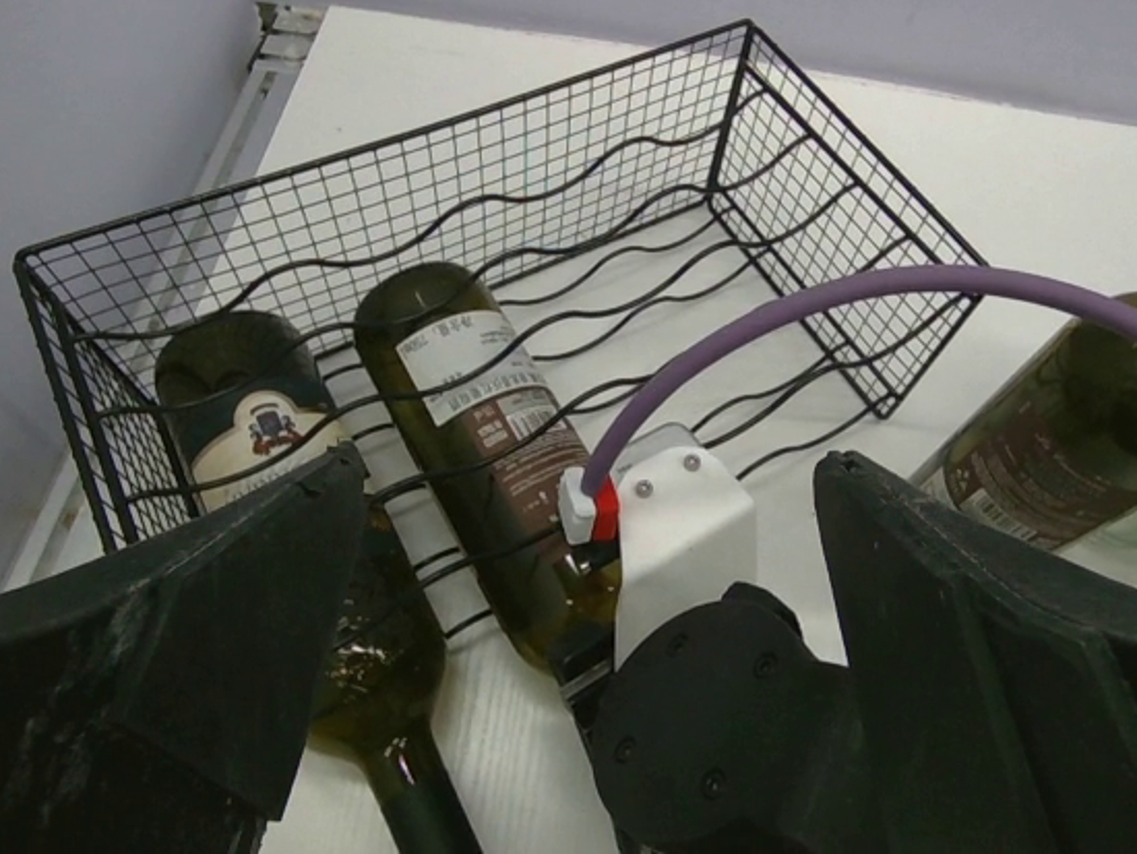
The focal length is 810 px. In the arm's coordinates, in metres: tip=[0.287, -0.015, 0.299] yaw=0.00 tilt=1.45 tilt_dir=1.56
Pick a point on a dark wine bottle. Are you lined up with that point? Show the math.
Dark wine bottle: pixel (431, 325)
Going straight down, the gripper lands at: (539, 728)
Error right in the picture ≈ -0.065 m
Error up in the picture ≈ 0.168 m
Picture right, in the arm's axes = (cos(yaw), sin(yaw)) = (cos(0.00), sin(0.00)) = (1.000, 0.000)
Picture up, in the arm's axes = (-sin(yaw), cos(yaw)) = (0.000, 1.000)
Move = error right × picture right + error up × picture up = -0.065 × (1.000, 0.000) + 0.168 × (0.000, 1.000) = (-0.065, 0.168) m
New position = tip + move = (0.287, -0.015) + (-0.065, 0.168) = (0.222, 0.153) m
Length of the move = √((-0.065)² + 0.168²) = 0.180 m
Lined up (within 0.02 m)? 0.180 ≥ 0.02, so no
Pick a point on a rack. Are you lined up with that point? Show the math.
Rack: pixel (652, 193)
Going straight down, the gripper lands at: (539, 728)
Error right in the picture ≈ 0.058 m
Error up in the picture ≈ 0.347 m
Picture right, in the arm's axes = (cos(yaw), sin(yaw)) = (cos(0.00), sin(0.00)) = (1.000, 0.000)
Picture up, in the arm's axes = (-sin(yaw), cos(yaw)) = (0.000, 1.000)
Move = error right × picture right + error up × picture up = 0.058 × (1.000, 0.000) + 0.347 × (0.000, 1.000) = (0.058, 0.347) m
New position = tip + move = (0.287, -0.015) + (0.058, 0.347) = (0.345, 0.332) m
Length of the move = √(0.058² + 0.347²) = 0.352 m
Lined up (within 0.02 m)? 0.352 ≥ 0.02, so no
